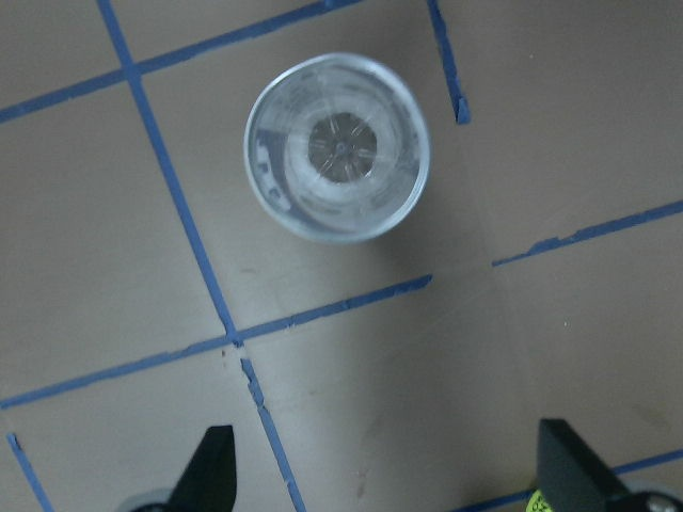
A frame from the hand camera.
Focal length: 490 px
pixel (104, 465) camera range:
50.3cm.
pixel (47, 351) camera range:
47.6cm.
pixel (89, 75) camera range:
41.9cm.
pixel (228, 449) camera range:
13.8cm.
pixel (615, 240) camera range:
45.0cm.
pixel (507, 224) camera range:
44.8cm.
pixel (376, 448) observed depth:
49.8cm.
